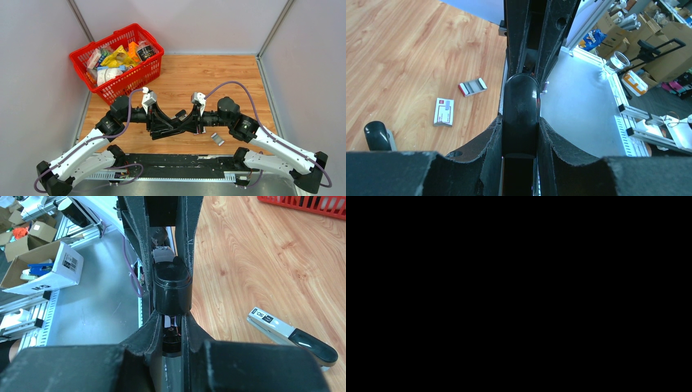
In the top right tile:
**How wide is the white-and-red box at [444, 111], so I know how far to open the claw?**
3.9 centimeters

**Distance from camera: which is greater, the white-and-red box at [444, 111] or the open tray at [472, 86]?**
the open tray

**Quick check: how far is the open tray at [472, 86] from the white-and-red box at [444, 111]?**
11.1 centimeters

